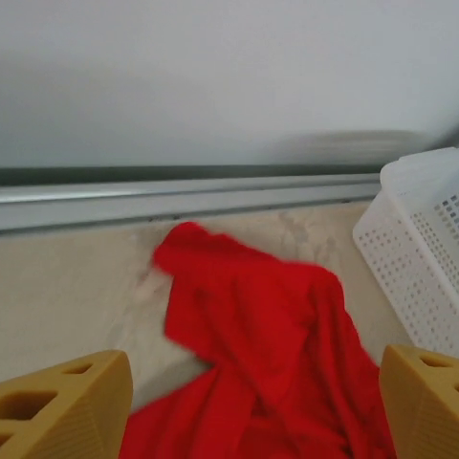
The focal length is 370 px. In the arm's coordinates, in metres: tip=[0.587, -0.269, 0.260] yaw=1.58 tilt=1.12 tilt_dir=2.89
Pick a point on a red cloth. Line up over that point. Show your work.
Red cloth: pixel (288, 389)
Where the gripper would land: (101, 434)
Gap right in the image ≈ 0.137 m
Gap up in the image ≈ 0.039 m
Image right, in the arm's axes = (cos(yaw), sin(yaw)) = (cos(1.58), sin(1.58)) = (-0.009, 1.000)
Image up, in the arm's axes = (-sin(yaw), cos(yaw)) = (-1.000, -0.009)
Move = gap right × image right + gap up × image up = 0.137 × (-0.009, 1.000) + 0.039 × (-1.000, -0.009) = (-0.040, 0.137) m
Goal = tip + move = (0.587, -0.269) + (-0.040, 0.137) = (0.547, -0.132) m
Length of the move = √((-0.040)² + 0.137²) = 0.143 m
Lined up already (within 0.02 m)? 0.143 ≥ 0.02, so no
